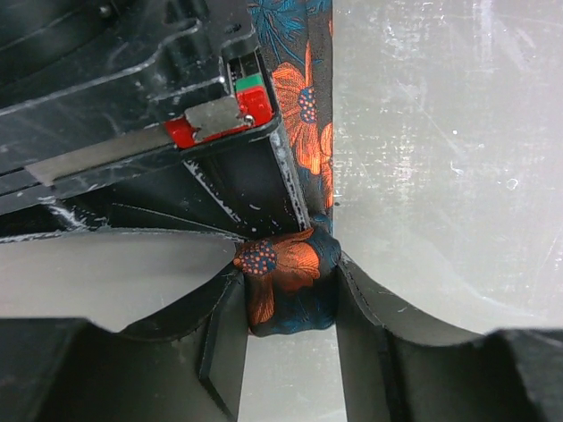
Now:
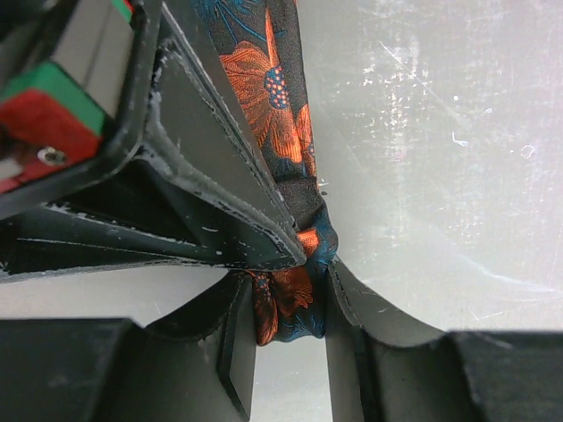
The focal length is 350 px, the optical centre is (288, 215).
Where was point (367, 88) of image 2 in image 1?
[383, 116]
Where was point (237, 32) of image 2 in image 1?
[281, 54]
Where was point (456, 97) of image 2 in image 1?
[455, 132]
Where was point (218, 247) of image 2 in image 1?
[255, 224]
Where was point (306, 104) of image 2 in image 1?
[330, 122]
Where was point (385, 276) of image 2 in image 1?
hidden
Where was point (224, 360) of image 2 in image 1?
on the gripper
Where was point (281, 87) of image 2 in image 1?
[311, 104]
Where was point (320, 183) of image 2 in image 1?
[334, 194]
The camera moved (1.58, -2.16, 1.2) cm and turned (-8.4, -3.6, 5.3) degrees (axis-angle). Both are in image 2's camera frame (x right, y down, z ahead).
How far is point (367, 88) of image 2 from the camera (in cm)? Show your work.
Same point in image 1: (383, 116)
Lens distortion: small
With the camera's turn undone = (383, 116) rotated by (8.4, 3.6, -5.3) degrees = (400, 45)
Disparity in y = 45 - 88 = -43 px
Pixels from centre = 45 - 215 = -170 px
Depth = (focal length * move down - pixels from centre * move ahead) / disparity = (350 * (-2.16) - (-170) * 1.2) / (-43) = (-756 - (-204)) / (-43) = -552 / (-43) = 12.8 cm
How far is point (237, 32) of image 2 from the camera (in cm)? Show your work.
Same point in image 1: (281, 54)
Lens distortion: small
With the camera's turn undone = (281, 54) rotated by (8.4, 3.6, -5.3) degrees = (285, -13)
Disparity in x = 285 - 237 = 48 px
Pixels from centre = 285 - 288 = -3 px
Depth = (focal length * move right - pixels from centre * move ahead) / disparity = (350 * 1.58 - (-3) * 1.2) / 48 = (553 - (-3.6)) / 48 = 556.6 / 48 = 11.6 cm
